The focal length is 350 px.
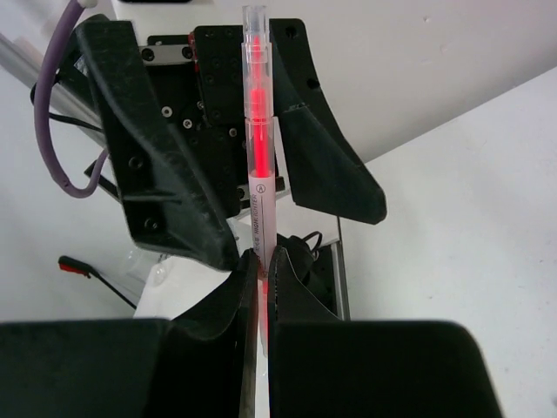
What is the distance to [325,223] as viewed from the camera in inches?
25.91

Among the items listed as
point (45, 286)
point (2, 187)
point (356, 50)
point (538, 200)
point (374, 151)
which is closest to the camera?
point (538, 200)

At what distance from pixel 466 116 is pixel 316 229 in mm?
337

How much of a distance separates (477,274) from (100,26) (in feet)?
1.480

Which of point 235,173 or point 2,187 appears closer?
point 235,173

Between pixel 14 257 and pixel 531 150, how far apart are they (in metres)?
1.337

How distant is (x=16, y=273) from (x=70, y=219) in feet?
1.190

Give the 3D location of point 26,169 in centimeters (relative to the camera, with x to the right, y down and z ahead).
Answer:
(-61.7, -10.2, 82.8)

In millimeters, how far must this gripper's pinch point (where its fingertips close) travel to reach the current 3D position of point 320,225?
519

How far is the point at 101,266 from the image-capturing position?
1.085m

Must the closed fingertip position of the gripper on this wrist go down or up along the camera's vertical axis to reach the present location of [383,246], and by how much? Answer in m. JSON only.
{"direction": "down", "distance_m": 0.035}

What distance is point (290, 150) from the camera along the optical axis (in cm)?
18.2

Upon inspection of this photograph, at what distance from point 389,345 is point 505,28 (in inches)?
27.64

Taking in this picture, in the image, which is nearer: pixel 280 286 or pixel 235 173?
pixel 280 286

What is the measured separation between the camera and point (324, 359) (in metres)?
0.031

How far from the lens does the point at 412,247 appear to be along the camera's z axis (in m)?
0.504

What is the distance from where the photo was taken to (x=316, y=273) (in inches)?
22.95

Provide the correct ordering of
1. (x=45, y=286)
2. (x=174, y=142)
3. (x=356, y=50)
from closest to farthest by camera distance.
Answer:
1. (x=174, y=142)
2. (x=356, y=50)
3. (x=45, y=286)

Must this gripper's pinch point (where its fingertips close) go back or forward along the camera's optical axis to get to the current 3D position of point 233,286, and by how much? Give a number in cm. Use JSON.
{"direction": "back", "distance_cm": 5.0}

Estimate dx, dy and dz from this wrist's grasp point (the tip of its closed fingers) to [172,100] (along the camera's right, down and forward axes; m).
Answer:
(-0.051, -0.077, 0.031)

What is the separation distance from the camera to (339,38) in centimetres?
58.1

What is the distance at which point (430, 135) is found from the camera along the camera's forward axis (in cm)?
63.5

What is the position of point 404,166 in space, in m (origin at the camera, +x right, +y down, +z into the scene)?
(0.226, -0.081, 0.625)

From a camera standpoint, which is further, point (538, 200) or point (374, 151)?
point (374, 151)

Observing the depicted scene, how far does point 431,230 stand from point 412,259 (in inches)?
2.10

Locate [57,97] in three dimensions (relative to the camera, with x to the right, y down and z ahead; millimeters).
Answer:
(-414, -213, 634)

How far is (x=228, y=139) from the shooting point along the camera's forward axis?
0.617 ft
